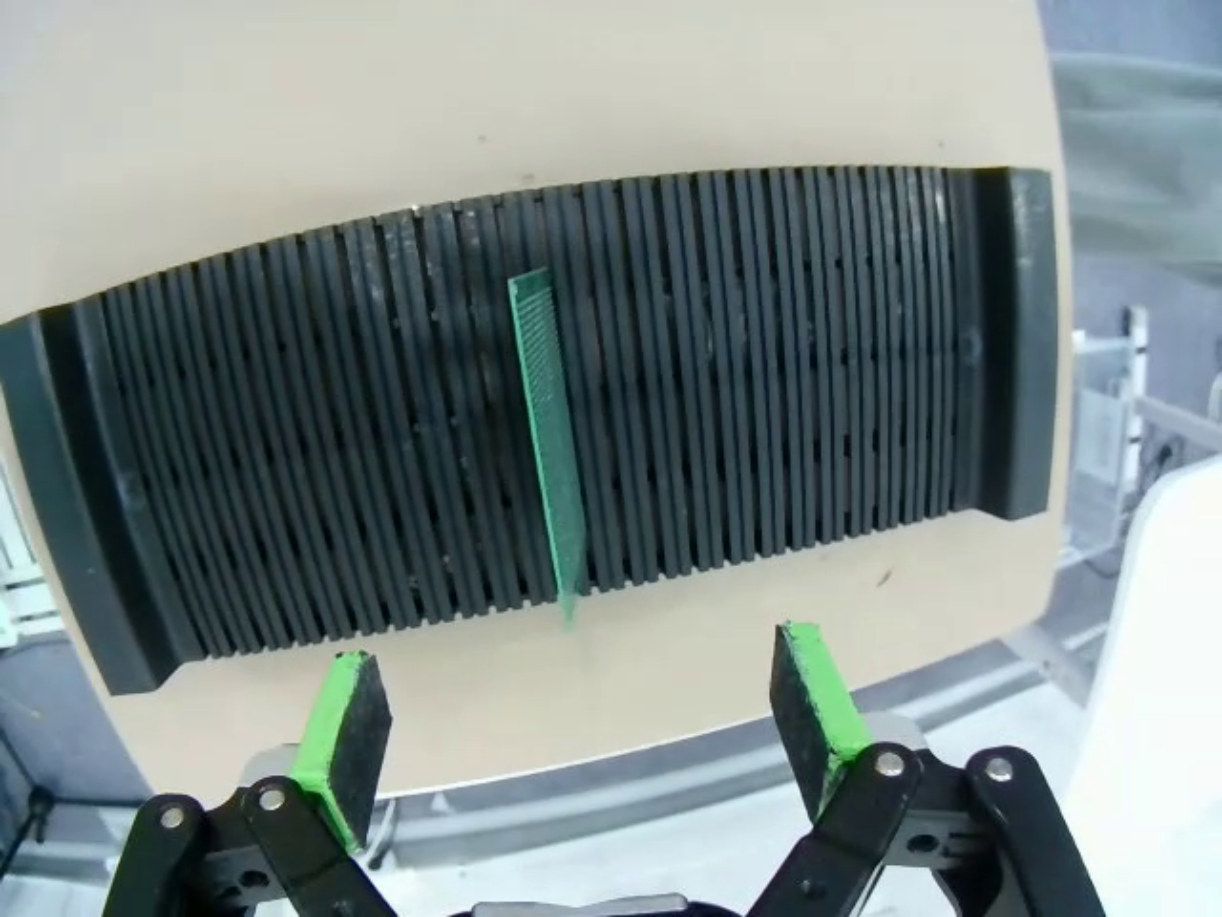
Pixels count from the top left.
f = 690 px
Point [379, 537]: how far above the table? Around 2.2 centimeters
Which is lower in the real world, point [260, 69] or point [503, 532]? Point [260, 69]
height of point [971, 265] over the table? Around 2.5 centimeters
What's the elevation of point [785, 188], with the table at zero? Around 2.4 centimeters
